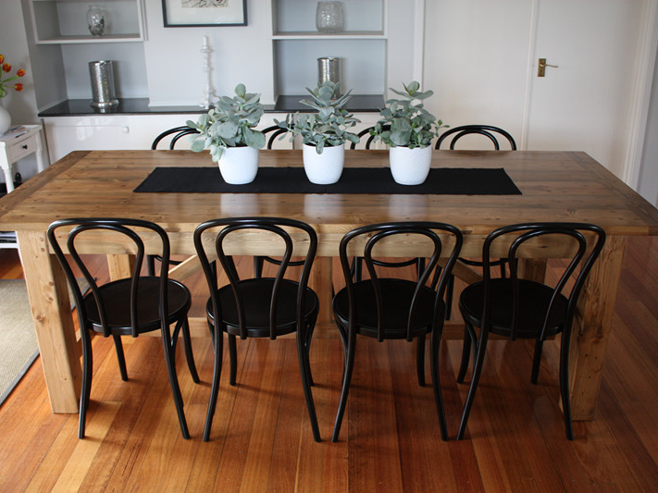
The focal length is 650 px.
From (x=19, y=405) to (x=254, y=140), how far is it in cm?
143

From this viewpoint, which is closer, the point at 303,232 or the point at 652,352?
the point at 303,232

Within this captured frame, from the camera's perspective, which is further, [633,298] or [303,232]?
[633,298]

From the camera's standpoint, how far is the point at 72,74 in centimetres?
481

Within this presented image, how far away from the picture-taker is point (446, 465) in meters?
2.29

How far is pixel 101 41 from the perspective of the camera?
14.3ft

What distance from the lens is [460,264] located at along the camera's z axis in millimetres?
2772

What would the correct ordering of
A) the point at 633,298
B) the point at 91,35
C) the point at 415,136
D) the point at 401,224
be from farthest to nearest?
the point at 91,35
the point at 633,298
the point at 415,136
the point at 401,224

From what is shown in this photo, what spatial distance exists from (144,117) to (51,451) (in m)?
2.54

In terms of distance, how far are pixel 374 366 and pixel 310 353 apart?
0.31 m

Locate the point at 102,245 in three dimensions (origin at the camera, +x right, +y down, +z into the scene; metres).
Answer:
(-0.83, 0.00, 2.37)

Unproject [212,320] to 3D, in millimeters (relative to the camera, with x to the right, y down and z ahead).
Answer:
(-440, 279, 2459)

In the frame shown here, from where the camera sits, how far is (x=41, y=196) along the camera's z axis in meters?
2.57

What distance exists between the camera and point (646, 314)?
3.31 m

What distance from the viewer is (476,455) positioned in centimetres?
234

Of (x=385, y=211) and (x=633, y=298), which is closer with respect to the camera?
(x=385, y=211)

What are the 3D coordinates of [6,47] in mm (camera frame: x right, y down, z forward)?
(-2094, -1290, 4221)

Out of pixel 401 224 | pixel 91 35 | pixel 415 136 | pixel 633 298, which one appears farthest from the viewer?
pixel 91 35

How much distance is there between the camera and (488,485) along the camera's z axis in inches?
86.4

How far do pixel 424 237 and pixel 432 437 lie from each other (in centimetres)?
76

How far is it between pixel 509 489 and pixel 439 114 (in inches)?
119

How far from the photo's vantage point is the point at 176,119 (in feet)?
14.2

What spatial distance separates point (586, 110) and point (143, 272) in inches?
125
